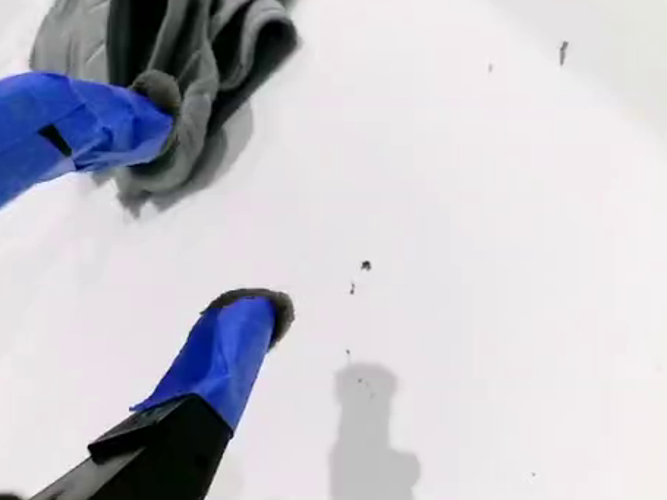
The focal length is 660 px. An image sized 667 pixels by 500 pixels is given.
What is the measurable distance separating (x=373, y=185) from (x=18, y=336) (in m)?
0.19

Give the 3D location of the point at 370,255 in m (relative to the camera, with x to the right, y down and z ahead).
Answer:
(0.012, 0.002, 0.217)

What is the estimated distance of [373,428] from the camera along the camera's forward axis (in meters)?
0.19

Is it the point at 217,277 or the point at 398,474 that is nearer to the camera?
the point at 398,474

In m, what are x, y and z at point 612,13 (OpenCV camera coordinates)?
(0.085, -0.072, 0.204)

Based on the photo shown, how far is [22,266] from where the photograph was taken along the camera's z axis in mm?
339

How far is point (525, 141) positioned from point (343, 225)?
0.216 ft

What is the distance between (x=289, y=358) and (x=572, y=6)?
5.73 inches

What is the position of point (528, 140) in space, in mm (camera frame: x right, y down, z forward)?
(59, -33, 202)

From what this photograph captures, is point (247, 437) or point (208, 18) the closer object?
point (247, 437)

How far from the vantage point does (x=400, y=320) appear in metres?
0.20

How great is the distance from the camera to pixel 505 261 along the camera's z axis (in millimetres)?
188

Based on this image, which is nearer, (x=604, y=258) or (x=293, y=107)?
(x=604, y=258)

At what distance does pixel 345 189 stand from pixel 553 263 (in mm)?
82

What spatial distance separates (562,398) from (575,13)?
123 millimetres

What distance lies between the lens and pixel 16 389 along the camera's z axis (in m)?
0.29

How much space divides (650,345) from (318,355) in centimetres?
9.5

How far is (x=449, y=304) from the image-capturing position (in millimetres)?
192

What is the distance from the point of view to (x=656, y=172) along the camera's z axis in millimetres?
175

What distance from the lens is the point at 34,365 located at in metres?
0.29

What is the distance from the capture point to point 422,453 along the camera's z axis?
17.7 centimetres
